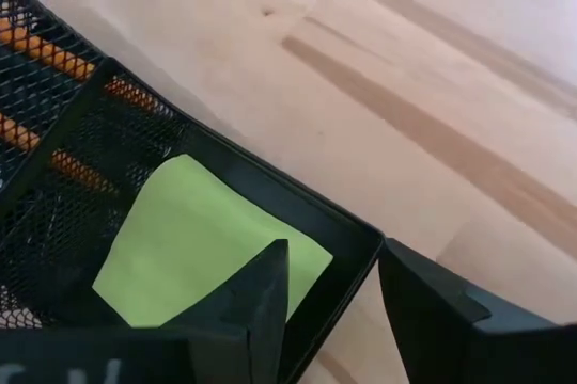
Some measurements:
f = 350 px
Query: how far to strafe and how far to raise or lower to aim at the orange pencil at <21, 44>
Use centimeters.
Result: Left: 13.3 cm / up: 6.4 cm.
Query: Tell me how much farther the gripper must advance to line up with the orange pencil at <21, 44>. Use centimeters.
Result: 6.5 cm.
